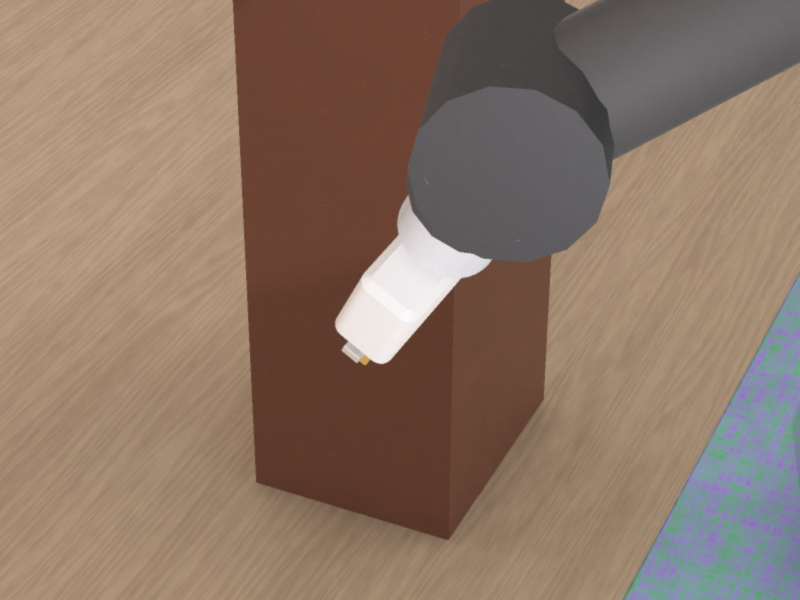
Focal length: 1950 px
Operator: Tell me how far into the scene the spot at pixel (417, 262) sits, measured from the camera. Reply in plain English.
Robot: Along the camera's viewing axis, the spot at pixel (417, 262) is 1.02 metres out.
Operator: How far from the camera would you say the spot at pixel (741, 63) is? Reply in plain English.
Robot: The range from the camera to the spot at pixel (741, 63) is 0.93 metres.
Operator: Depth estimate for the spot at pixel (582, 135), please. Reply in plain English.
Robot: In this image, the depth of the spot at pixel (582, 135) is roughly 0.88 metres.
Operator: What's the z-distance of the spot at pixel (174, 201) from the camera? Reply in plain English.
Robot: Looking through the camera, the spot at pixel (174, 201) is about 2.96 metres away.
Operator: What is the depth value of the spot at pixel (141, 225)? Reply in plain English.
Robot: The spot at pixel (141, 225) lies at roughly 2.90 metres from the camera.
